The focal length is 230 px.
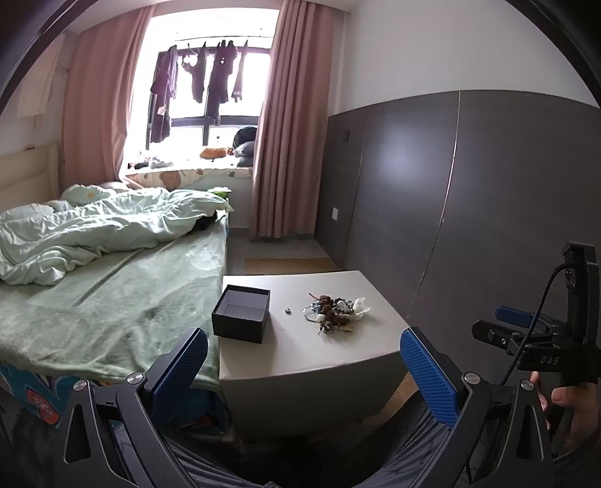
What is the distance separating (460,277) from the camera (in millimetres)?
685

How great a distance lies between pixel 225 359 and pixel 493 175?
2.895 ft

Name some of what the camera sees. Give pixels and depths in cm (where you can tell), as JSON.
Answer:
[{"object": "bed", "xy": [113, 296], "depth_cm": 46.2}, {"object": "open black box", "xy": [242, 312]}, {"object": "crumpled mint duvet", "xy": [94, 229]}]

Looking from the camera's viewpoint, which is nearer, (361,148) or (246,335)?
(246,335)

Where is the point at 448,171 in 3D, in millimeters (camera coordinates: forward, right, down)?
(699, 553, -339)

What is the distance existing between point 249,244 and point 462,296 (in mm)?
1652

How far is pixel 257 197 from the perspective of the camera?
182.1 cm

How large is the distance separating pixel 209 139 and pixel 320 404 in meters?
2.881

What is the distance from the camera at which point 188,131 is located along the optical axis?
2.244 m

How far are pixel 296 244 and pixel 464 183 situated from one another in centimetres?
153.6

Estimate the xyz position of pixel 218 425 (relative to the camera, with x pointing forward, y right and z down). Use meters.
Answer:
(0.362, -0.171, 0.335)

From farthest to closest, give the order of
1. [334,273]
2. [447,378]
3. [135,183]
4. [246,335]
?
[135,183], [334,273], [246,335], [447,378]

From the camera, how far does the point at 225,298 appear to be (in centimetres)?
49.0

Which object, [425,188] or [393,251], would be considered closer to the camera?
[425,188]

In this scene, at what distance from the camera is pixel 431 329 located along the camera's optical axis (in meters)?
0.816

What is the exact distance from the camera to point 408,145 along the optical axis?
0.899 metres

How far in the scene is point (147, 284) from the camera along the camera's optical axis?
1.777ft

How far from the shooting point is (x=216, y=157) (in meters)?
2.191
